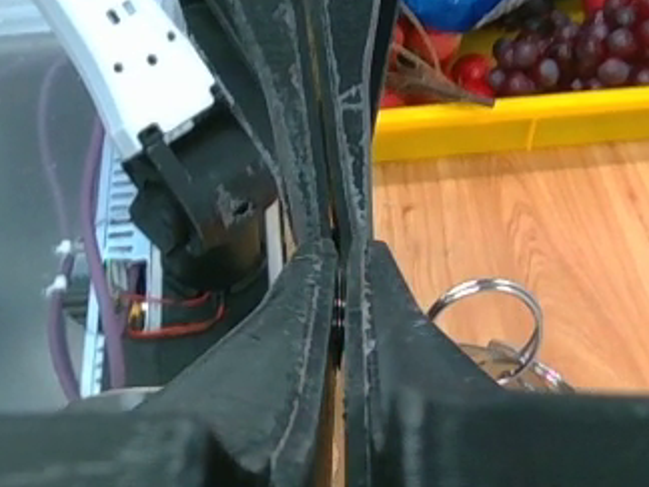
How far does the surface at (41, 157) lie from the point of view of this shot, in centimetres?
Maybe 64.9 centimetres.
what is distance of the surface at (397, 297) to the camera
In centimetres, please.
Approximately 11.3 centimetres.
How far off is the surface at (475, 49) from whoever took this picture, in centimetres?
It's 66.5 centimetres away.
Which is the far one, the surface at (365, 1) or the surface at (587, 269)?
That's the surface at (587, 269).
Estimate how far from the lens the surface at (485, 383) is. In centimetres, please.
About 8.5 centimetres from the camera.
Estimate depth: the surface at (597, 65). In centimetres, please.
Looks like 59.9 centimetres.
